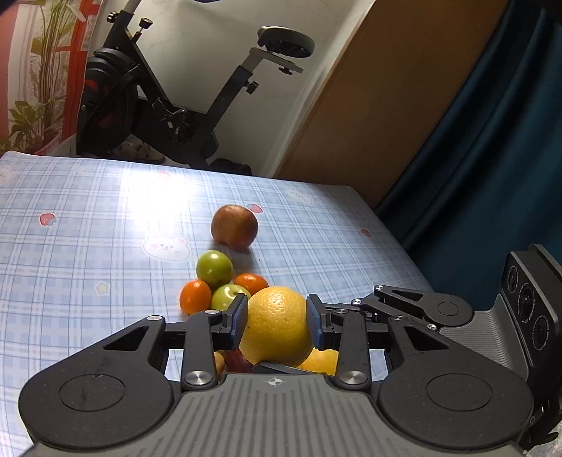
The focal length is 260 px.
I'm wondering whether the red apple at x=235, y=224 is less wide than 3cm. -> No.
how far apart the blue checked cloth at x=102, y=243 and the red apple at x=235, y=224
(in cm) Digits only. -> 18.5
